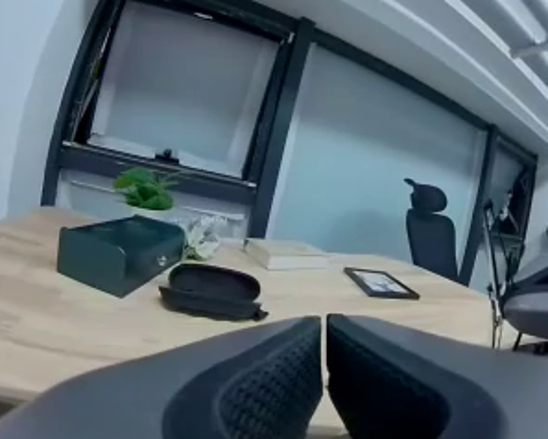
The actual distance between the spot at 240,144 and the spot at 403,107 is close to 1.01 m.
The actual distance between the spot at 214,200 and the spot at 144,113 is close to 0.53 m.
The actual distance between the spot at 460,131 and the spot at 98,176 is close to 2.24 m.
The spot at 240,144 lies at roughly 1.40 m from the camera.
